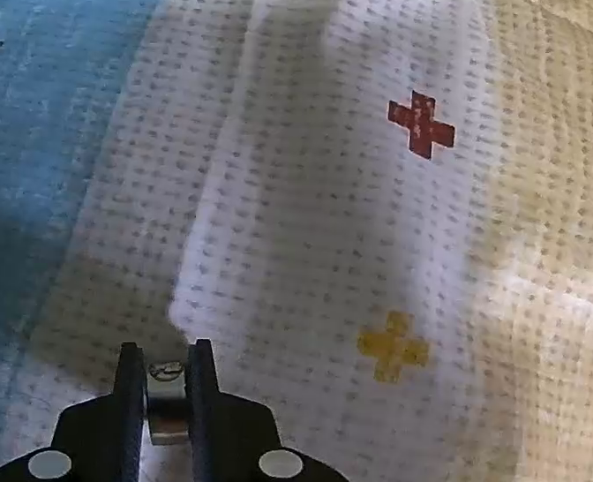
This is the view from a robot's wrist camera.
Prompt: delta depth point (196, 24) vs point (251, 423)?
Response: About 2.3 inches.

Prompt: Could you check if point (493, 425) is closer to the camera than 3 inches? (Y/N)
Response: N.

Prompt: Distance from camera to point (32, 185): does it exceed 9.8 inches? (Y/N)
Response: N.

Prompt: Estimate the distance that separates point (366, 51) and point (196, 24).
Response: About 2.0 inches.

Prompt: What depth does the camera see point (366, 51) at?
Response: About 5.8 inches.

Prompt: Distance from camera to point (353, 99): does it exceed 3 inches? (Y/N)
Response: Y.

